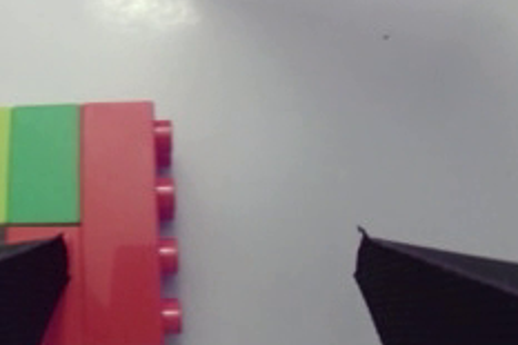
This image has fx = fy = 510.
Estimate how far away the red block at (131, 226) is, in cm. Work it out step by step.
Actual size ≈ 1.9 cm
Edges: (83, 227), (158, 226)
Size in pixels = √((158 - 83)² + (227 - 226)²) = 75 px
Depth = focal length · actual size / size in pixels = 510 · 1.9 / 75 = 12.9 cm
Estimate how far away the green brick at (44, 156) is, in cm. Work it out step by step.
Actual size ≈ 3.0 cm
Edges: (44, 107), (44, 223)
Size in pixels = 223 - 107 = 116 px
Depth = focal length · actual size / size in pixels = 510 · 3.0 / 116 = 13.2 cm
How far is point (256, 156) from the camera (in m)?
0.161
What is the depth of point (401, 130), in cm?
16.8
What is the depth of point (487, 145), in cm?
17.0
